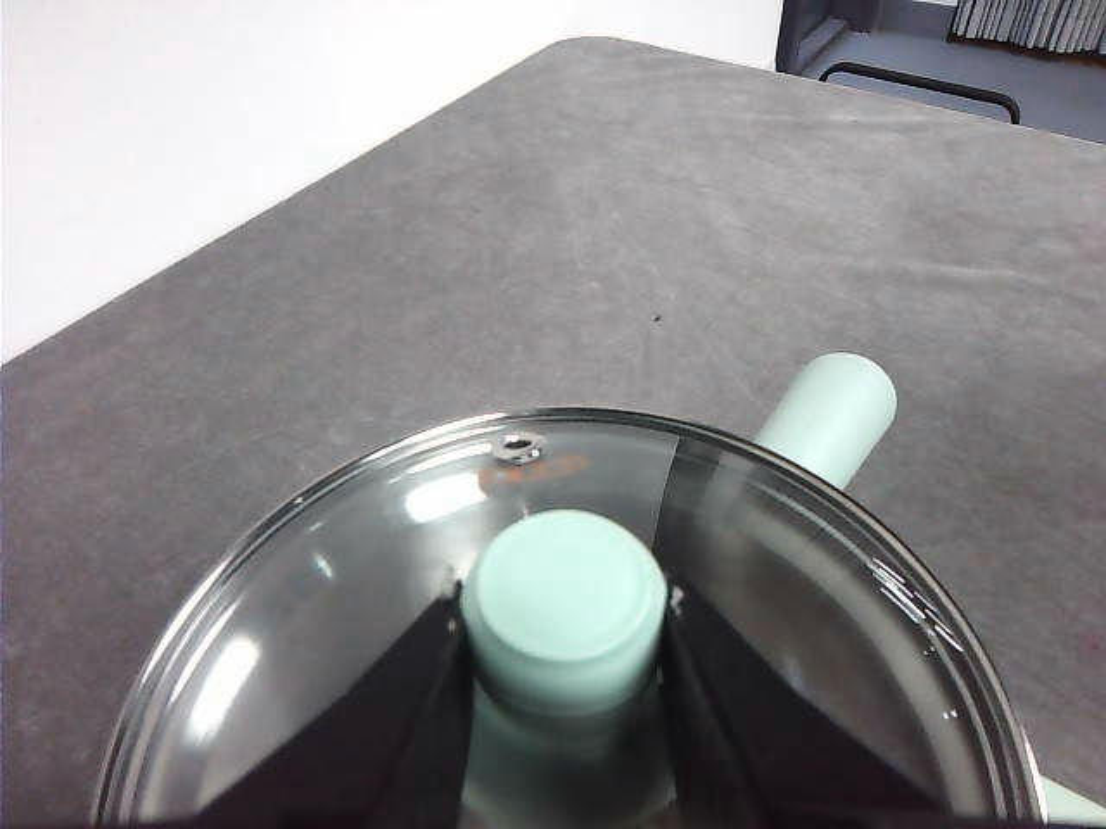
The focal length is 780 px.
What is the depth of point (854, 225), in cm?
52.4
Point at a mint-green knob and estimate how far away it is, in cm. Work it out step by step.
Position in the image: (562, 600)
Endpoints: (544, 714), (577, 511)
Size in the image = sqrt((577 - 544)**2 + (714 - 511)**2) = 206 px
Actual size ~ 3.0 cm
Distance from the camera = focal length * actual size / size in the image = 780 * 3.0 / 206 = 11.4 cm
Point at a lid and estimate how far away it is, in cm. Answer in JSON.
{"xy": [320, 588], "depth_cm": 17.8}
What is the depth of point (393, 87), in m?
0.60
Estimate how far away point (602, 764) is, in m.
0.11
